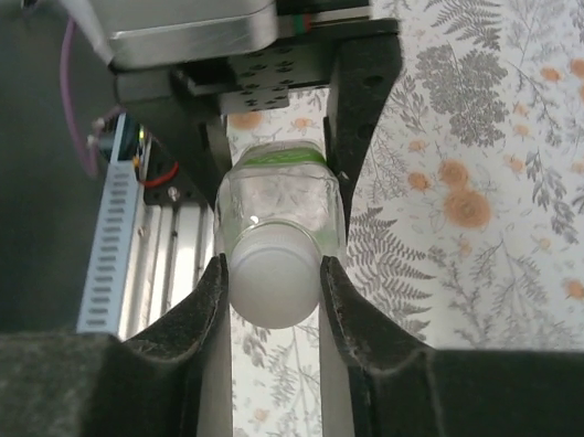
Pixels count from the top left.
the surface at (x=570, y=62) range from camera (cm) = 51.6
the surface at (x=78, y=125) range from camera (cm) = 52.5
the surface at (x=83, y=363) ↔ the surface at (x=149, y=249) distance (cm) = 43.2
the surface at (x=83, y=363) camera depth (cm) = 3.4
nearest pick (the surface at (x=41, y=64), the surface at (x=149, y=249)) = surface at (x=149, y=249)
